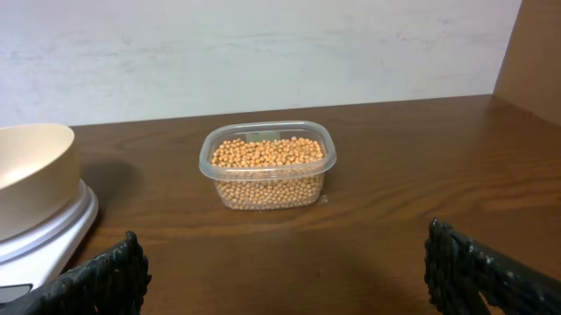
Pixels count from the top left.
Measured along the approach axis, the fingertips are short of the bowl at pixel (44, 171) by 16.4 cm.
From the hand's current position, the bowl at pixel (44, 171) is to the left.
